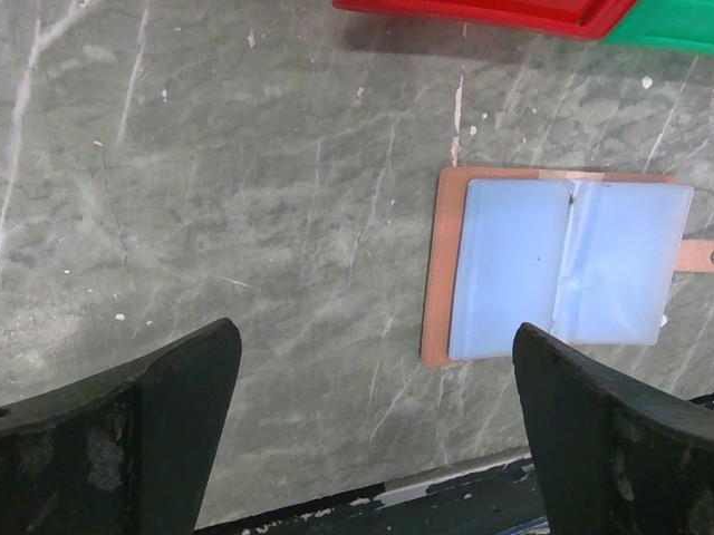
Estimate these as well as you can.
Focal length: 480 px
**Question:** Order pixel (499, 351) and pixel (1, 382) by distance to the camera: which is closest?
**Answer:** Pixel (1, 382) is nearer the lens.

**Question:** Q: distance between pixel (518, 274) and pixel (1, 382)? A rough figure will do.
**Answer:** The distance is about 23 cm.

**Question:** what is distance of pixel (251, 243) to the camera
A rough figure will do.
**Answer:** That's 21 cm.

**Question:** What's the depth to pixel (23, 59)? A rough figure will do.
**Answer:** Roughly 17 cm.

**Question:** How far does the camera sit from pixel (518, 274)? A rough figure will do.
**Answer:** Roughly 25 cm from the viewpoint.

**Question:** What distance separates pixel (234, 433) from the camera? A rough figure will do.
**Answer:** 23 cm.

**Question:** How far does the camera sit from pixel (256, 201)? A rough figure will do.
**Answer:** Looks like 21 cm.

